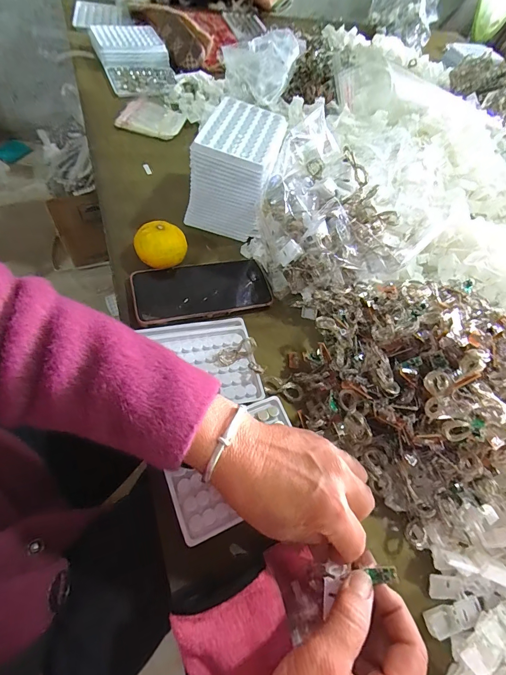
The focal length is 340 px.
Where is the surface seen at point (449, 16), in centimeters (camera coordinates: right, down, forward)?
(95.1, -155.4, 162.2)

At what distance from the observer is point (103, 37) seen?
753 millimetres

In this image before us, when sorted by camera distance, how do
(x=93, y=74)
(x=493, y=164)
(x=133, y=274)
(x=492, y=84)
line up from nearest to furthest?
1. (x=133, y=274)
2. (x=493, y=164)
3. (x=93, y=74)
4. (x=492, y=84)

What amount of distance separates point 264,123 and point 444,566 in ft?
1.74

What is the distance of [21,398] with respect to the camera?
22.6cm

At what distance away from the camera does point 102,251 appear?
1384 mm

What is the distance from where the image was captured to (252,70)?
0.61m

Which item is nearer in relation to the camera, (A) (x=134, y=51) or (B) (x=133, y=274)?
(B) (x=133, y=274)

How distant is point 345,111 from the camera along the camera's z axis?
0.56 metres

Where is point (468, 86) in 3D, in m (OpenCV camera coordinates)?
(0.460, -0.537, 0.718)

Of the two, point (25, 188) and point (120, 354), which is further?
point (25, 188)

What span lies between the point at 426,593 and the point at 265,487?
0.22m

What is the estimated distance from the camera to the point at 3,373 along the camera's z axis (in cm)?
21.6

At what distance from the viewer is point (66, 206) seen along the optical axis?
3.313 ft

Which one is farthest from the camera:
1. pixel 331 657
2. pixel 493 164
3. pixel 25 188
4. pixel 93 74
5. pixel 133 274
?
pixel 25 188

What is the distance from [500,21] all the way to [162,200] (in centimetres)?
210.2

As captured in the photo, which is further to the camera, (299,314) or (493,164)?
(493,164)

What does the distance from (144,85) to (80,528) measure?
731 mm

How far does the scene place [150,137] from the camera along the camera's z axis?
571 mm

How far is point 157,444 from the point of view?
0.22 meters

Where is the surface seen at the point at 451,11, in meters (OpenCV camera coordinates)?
(0.953, -1.561, 1.606)

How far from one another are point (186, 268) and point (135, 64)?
0.51 metres

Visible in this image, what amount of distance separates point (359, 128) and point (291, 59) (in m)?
0.17
